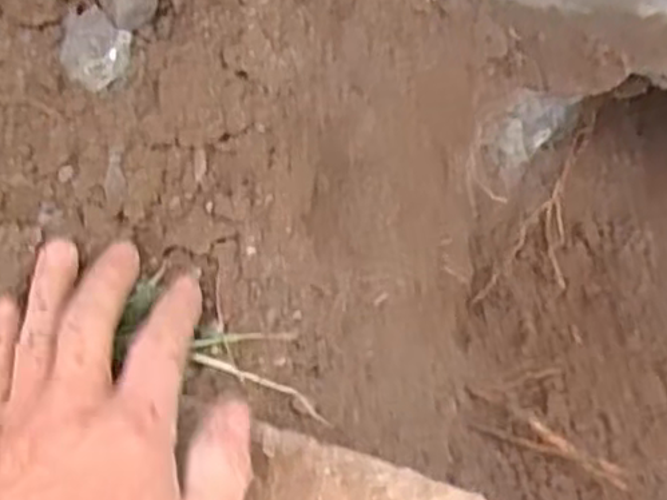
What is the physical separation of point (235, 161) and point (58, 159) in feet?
0.262

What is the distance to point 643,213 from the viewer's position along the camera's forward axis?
2.368 ft

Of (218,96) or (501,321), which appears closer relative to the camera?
(218,96)

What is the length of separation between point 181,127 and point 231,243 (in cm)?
6.0

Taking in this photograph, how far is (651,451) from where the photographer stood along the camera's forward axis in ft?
1.900

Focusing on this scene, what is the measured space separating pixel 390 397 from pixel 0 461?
22.9cm

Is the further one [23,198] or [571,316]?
[571,316]

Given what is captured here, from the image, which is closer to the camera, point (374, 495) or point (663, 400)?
point (374, 495)

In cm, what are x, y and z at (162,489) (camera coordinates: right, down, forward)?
(-5.9, 8.3, 30.2)

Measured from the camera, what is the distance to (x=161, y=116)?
40.5 cm

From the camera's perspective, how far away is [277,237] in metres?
0.401

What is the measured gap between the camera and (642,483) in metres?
0.562

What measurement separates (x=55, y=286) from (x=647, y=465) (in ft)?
1.288

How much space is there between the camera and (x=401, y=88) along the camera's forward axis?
19.36 inches

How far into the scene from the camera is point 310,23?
17.38 inches

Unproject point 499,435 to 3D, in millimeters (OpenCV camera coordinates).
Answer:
(98, 111, 544)

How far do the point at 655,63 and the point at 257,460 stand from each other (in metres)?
0.326

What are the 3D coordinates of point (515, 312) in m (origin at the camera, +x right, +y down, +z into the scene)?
(0.126, 0.043, 0.637)

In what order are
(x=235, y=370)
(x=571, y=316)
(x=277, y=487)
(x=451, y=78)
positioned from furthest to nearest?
(x=571, y=316)
(x=451, y=78)
(x=235, y=370)
(x=277, y=487)

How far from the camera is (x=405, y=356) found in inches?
19.75

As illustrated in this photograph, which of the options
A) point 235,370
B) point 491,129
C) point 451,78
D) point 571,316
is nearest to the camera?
point 235,370

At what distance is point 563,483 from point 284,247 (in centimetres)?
24.0

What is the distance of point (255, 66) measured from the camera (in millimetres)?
416
